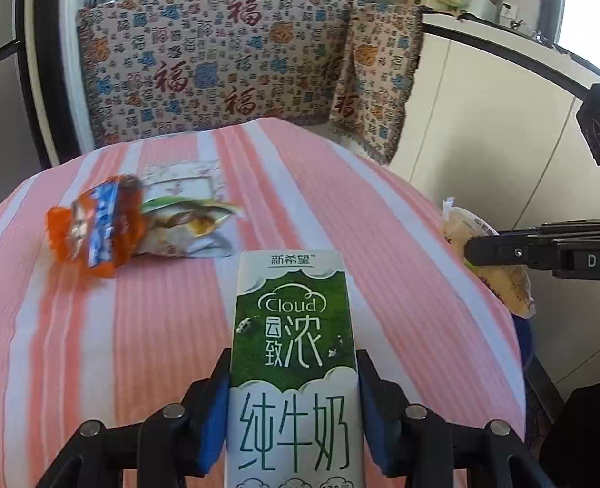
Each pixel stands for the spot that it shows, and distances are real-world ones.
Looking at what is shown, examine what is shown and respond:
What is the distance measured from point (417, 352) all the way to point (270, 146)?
323mm

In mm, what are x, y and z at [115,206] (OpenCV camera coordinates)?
(-139, -32, 190)

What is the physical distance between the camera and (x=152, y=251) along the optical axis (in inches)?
8.25

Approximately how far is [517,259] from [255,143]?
1.172 feet

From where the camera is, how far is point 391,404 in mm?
79

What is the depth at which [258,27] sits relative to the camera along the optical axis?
31.15 inches

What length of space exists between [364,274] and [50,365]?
0.852 ft

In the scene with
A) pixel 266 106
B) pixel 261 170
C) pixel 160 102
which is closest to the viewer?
pixel 261 170

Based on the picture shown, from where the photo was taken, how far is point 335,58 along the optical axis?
98.9 cm

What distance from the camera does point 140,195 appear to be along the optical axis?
0.21 m

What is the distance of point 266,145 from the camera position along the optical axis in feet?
1.31

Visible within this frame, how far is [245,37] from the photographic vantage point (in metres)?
0.80

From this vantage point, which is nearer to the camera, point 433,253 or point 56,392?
point 56,392

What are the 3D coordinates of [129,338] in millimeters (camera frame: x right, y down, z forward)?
(-119, 62, 170)

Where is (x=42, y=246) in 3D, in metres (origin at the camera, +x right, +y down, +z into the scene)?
(-0.272, -0.008, 0.221)

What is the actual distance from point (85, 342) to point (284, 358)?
162mm

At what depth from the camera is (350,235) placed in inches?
10.74

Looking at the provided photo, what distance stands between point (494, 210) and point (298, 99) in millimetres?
812

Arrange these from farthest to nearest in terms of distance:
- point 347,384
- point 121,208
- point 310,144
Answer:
point 310,144 → point 121,208 → point 347,384

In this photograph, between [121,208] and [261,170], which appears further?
[261,170]

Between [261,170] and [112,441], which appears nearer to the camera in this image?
[112,441]

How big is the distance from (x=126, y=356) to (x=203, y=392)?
11.7 centimetres

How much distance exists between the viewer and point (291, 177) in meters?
0.34
